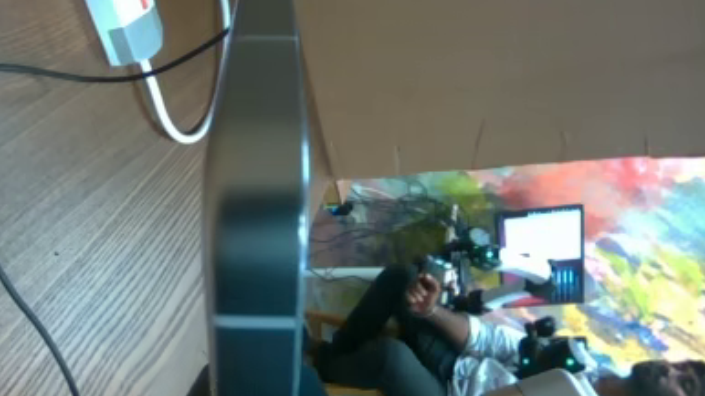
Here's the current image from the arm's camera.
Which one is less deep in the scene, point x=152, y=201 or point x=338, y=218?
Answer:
Point x=152, y=201
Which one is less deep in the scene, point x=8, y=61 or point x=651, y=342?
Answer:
Point x=8, y=61
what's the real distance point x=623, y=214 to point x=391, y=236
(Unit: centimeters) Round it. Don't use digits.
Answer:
Ninety centimetres
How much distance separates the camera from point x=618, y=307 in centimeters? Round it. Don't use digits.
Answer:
Two hundred sixty-four centimetres
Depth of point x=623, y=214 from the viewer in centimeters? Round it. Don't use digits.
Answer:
Two hundred fifty centimetres
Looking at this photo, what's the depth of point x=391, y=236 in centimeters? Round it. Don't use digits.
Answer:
Two hundred forty-seven centimetres
